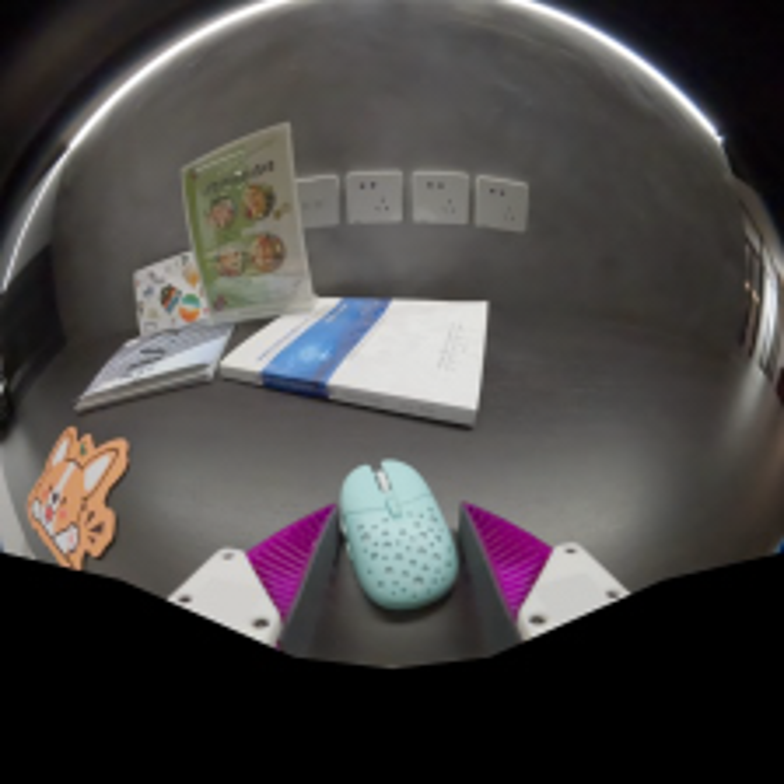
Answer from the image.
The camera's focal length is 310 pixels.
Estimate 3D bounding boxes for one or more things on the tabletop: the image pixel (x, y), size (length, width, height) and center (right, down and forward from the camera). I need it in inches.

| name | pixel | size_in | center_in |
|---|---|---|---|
| mint green computer mouse | [404, 554] | [3.5, 2.2, 1.5] | [0.1, 3.4, 6.4] |

